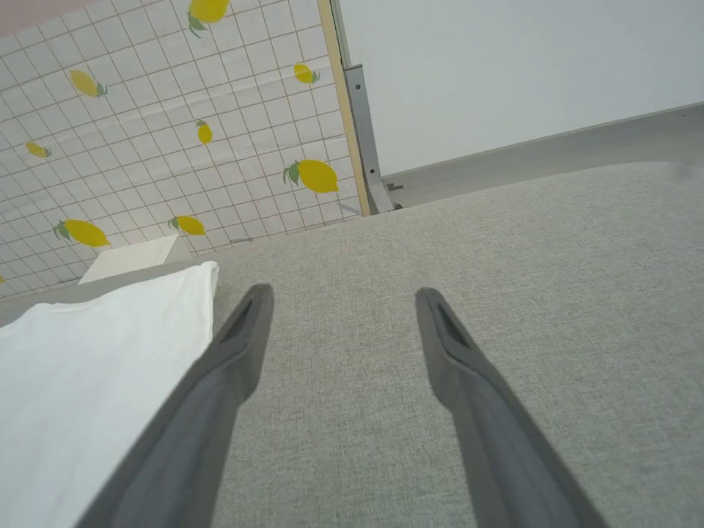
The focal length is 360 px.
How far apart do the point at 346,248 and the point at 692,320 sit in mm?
220

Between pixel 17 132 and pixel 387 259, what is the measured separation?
0.869 metres

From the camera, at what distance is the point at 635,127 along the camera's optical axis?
1011 mm

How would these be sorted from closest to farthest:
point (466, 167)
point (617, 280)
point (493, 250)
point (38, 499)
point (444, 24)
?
point (38, 499)
point (617, 280)
point (493, 250)
point (444, 24)
point (466, 167)

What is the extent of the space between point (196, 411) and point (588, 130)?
3.949 feet

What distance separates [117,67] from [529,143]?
38.74 inches

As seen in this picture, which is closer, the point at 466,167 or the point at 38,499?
the point at 38,499

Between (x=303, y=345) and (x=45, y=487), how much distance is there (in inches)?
6.13

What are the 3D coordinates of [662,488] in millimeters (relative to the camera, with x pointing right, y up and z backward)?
(118, -85, -138)

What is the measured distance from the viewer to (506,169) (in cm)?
103.6

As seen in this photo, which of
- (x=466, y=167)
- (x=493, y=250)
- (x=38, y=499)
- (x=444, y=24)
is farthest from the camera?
(x=466, y=167)

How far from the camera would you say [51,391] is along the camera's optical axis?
0.755 feet

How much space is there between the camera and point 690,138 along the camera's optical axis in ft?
3.160

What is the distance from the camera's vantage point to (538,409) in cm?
16.9

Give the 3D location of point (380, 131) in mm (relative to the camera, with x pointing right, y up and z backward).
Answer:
(74, 340, -934)

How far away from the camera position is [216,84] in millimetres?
679

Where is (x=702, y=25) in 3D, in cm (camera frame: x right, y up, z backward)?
(82.8, 56.4, -84.2)

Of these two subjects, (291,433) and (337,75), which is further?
(337,75)

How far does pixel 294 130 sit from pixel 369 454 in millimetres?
697

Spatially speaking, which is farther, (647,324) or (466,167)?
(466,167)

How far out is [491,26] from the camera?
0.811 meters

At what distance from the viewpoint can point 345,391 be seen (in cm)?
19.3

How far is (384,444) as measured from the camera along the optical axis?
16.8cm
